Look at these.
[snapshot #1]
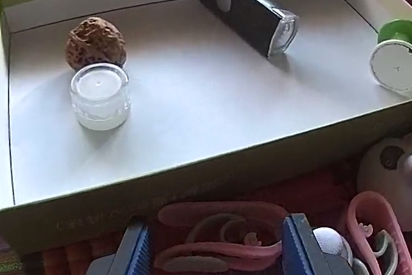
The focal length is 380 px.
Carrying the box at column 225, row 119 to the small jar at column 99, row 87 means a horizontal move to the left in the frame.
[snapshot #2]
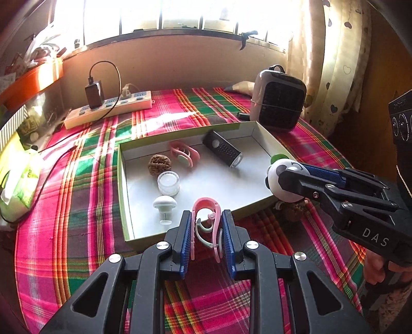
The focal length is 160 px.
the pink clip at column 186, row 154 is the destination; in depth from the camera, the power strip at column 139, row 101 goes closer
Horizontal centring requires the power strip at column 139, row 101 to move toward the right.
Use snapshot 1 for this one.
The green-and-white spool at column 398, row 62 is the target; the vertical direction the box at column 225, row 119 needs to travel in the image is up.
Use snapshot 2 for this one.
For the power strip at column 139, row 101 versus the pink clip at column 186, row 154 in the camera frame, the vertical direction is up.
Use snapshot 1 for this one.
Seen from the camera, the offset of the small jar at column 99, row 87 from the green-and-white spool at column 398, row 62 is 15.2 centimeters left, 1.8 centimeters down and 3.0 centimeters back.
